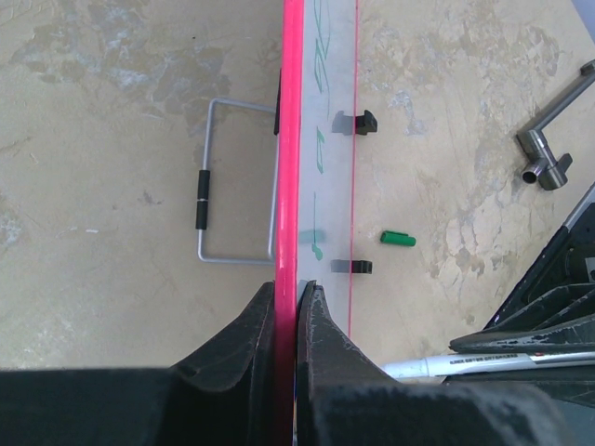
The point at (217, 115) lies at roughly 38.2 cm from the camera.
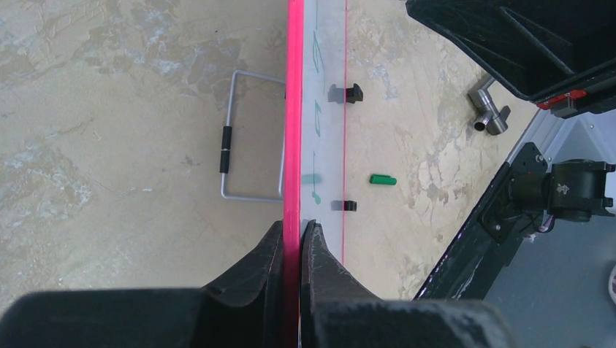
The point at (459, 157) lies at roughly 51.9 cm from the camera.
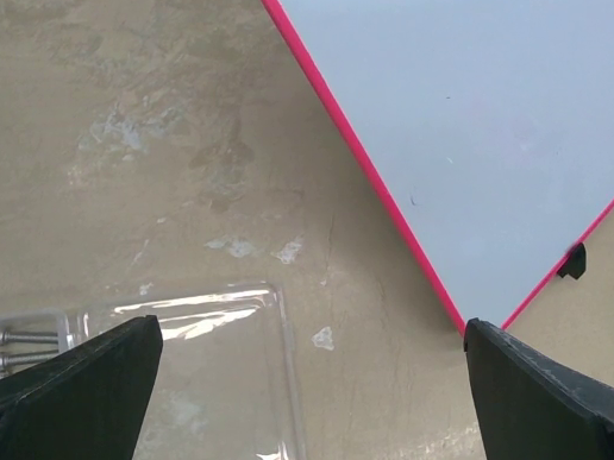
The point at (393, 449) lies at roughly 36.9 cm from the camera.
